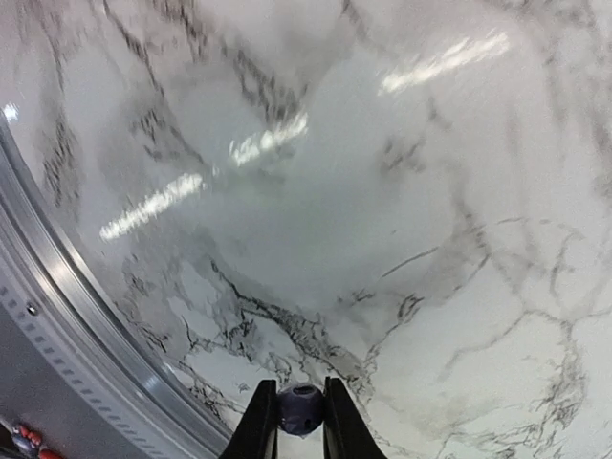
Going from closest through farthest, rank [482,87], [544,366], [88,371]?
[482,87], [544,366], [88,371]

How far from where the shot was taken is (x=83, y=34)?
0.093 m

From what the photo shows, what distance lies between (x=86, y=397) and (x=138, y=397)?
6.6 centimetres

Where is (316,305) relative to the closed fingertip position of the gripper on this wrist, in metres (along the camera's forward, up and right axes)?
(0.036, 0.021, 0.006)

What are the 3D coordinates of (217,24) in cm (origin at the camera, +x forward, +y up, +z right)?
(9.0, 6.5, -2.6)

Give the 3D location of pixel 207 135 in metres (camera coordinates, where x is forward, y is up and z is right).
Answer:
(0.106, 0.031, -0.030)

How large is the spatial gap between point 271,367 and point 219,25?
0.474 ft

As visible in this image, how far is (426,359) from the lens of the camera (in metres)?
0.136

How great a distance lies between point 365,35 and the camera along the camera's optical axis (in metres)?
0.088

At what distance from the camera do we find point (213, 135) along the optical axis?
0.348 ft

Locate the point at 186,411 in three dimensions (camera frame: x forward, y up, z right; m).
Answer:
(0.180, -0.117, -0.071)

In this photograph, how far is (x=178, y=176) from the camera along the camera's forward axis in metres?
0.113

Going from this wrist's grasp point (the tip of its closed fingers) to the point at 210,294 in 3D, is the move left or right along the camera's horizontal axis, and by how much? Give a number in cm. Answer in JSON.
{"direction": "left", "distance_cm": 3.8}

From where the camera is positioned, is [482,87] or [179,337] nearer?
[482,87]

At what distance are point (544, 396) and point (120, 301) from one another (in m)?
0.248

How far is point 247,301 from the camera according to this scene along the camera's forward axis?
0.133 m

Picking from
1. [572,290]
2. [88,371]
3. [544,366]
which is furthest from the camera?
[88,371]

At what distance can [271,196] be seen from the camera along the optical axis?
113 millimetres

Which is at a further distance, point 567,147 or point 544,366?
point 544,366

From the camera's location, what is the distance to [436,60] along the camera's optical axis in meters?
0.088

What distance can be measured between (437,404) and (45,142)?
0.765ft

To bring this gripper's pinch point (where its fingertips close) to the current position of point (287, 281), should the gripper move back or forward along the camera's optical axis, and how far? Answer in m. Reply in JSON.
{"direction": "forward", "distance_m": 0.033}

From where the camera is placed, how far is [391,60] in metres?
0.090

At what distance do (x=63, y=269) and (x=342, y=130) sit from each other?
153 millimetres

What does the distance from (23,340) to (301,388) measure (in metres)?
0.241

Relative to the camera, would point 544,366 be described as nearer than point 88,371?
Yes

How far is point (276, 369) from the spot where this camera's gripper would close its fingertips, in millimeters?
58
